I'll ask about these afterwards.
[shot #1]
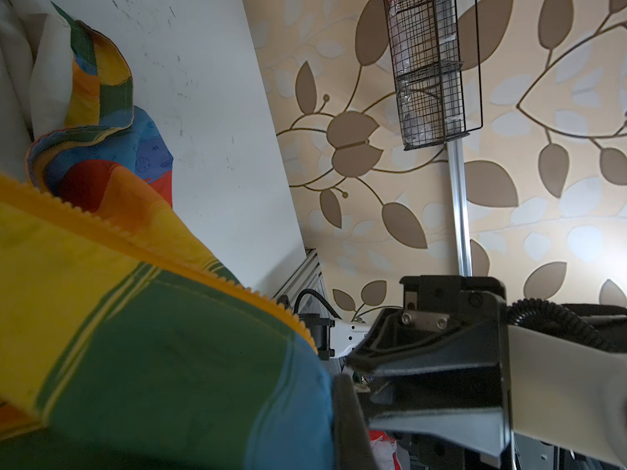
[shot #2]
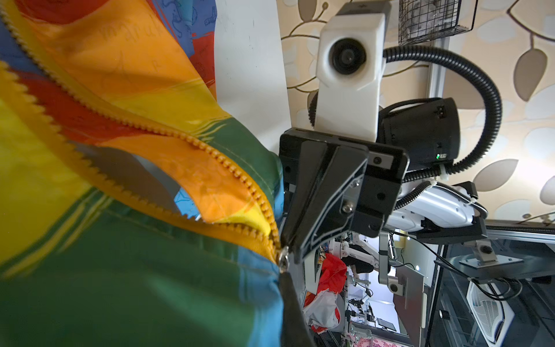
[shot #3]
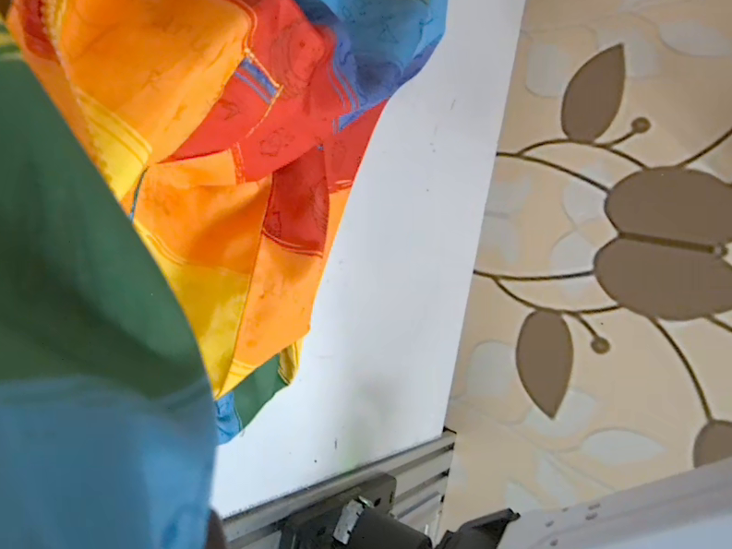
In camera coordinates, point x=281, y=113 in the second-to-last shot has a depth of 576 millimetres.
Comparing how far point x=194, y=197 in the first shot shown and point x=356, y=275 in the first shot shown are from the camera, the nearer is point x=194, y=197 in the first shot shown.
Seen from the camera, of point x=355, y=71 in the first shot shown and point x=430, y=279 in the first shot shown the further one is point x=355, y=71 in the first shot shown.
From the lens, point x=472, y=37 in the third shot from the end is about 524 millimetres away.
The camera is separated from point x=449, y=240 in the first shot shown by 680 millimetres.
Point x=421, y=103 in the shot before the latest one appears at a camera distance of 213 millimetres.
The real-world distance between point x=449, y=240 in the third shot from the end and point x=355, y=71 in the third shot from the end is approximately 448 millimetres.
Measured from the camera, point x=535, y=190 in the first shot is 575 millimetres away.
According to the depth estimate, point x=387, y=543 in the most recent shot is 516 millimetres from the camera.
